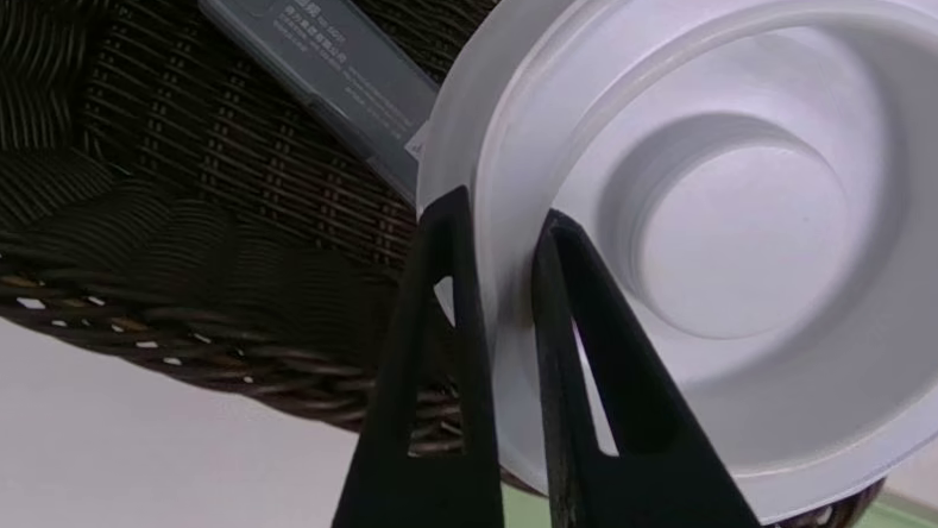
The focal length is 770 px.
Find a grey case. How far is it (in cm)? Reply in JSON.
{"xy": [316, 67], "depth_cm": 25.0}
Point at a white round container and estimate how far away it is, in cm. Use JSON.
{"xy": [792, 205], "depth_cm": 15.3}
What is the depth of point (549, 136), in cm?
13.7
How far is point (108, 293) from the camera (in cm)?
16.5
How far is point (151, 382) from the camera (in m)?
0.260
